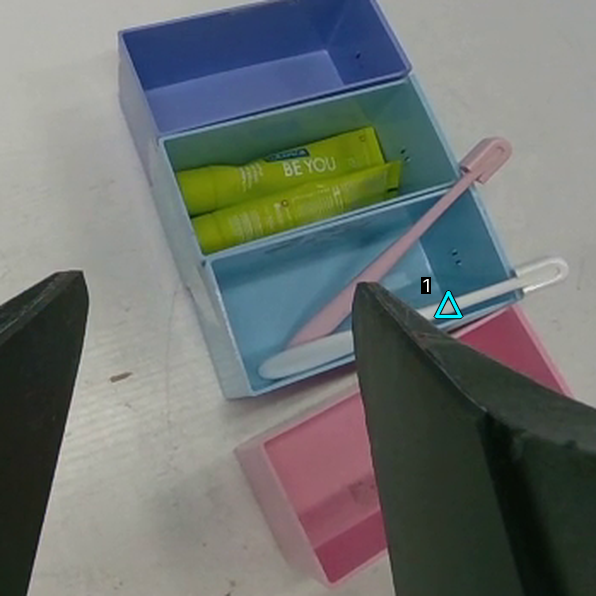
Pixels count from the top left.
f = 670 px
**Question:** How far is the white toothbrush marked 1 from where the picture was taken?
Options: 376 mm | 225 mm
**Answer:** 376 mm

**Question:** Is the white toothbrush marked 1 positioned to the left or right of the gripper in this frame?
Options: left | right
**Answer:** right

